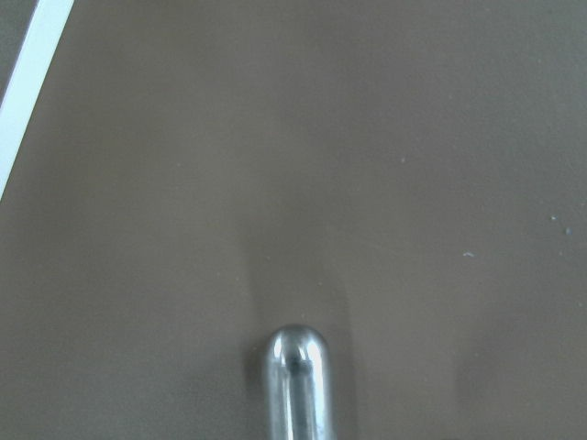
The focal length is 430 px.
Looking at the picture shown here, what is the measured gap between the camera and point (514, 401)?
15.8 centimetres

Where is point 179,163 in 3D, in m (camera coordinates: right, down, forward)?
(-0.042, -0.022, 0.157)

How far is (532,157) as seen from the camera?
149 millimetres

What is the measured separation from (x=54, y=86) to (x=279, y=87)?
8.4 cm

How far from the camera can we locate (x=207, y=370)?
165 millimetres

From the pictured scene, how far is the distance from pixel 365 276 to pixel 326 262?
15 millimetres

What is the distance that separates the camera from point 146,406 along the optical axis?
16.8 cm

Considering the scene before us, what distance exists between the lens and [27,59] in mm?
151

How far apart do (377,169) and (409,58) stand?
0.040 m

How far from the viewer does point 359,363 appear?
0.526ft

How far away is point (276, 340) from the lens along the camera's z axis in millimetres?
152

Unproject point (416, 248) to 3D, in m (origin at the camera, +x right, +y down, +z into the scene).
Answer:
(0.045, 0.010, 0.155)

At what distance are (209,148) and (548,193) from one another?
12.1cm

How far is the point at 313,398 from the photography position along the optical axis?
0.148 m

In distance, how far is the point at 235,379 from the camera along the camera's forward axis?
164 millimetres

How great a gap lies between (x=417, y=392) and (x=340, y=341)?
0.114ft

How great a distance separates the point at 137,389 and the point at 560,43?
19.9 centimetres

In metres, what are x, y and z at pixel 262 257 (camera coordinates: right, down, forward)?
(-0.012, 0.013, 0.159)
